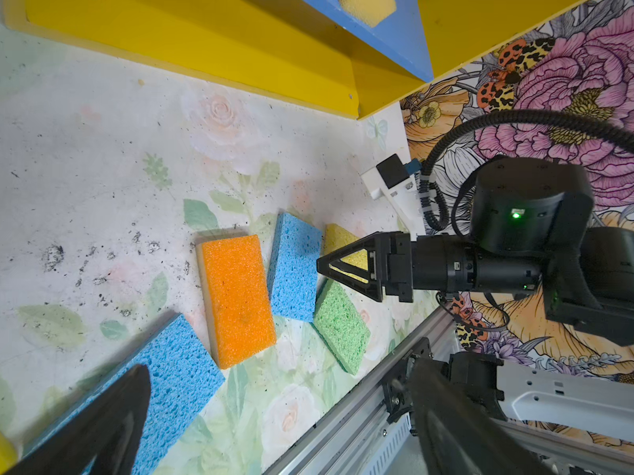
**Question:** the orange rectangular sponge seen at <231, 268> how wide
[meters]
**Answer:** 0.069m

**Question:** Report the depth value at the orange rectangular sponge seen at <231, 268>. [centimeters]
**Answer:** 27.6cm

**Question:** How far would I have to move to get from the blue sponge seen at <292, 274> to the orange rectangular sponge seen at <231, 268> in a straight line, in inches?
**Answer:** 3.6in

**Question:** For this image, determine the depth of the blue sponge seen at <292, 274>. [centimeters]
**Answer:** 33.9cm

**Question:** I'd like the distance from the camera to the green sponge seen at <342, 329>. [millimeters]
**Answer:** 381mm

